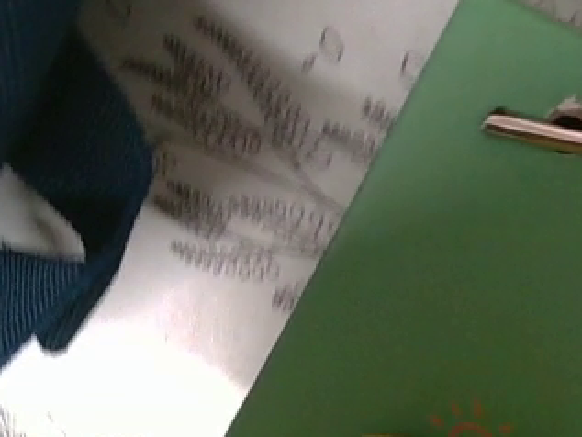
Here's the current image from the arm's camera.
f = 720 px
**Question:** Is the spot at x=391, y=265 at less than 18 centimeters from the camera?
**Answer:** yes

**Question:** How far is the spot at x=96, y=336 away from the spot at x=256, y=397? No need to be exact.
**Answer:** 4 centimeters

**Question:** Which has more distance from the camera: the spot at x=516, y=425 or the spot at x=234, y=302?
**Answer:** the spot at x=234, y=302

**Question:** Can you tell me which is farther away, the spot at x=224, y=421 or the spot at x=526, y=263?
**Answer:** the spot at x=224, y=421

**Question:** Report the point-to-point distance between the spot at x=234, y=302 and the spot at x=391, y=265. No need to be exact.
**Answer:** 4 centimeters

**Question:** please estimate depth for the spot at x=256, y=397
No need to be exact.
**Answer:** 9 centimeters

